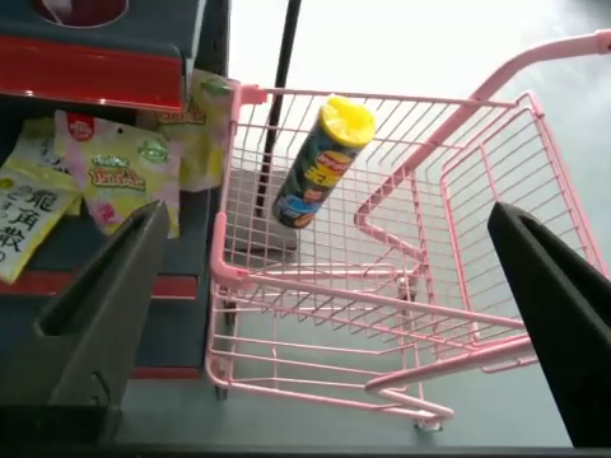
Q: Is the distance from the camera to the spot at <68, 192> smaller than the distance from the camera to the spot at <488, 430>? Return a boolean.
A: true
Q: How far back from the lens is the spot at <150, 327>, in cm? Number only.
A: 96.2
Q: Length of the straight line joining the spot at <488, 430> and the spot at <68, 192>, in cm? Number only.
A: 118.8
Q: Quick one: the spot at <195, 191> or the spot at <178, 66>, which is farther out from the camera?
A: spot at <195, 191>
